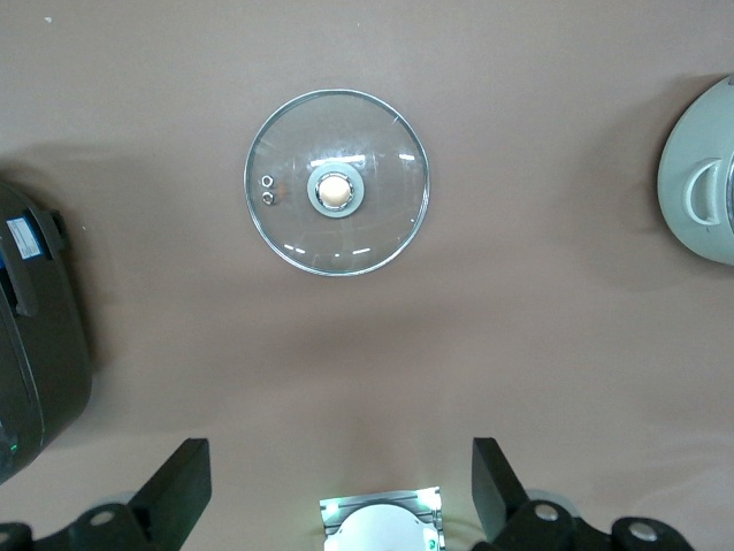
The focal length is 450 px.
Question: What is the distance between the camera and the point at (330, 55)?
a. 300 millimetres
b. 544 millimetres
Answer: b. 544 millimetres

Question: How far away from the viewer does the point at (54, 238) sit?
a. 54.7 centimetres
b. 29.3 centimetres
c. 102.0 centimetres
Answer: a. 54.7 centimetres

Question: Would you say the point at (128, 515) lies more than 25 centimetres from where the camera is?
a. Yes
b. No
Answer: b. No

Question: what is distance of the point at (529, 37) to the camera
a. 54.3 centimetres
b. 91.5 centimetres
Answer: a. 54.3 centimetres

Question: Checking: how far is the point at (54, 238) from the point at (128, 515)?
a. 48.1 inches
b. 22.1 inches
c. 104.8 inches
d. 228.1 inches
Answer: b. 22.1 inches

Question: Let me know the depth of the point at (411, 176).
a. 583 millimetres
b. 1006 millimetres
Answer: a. 583 millimetres

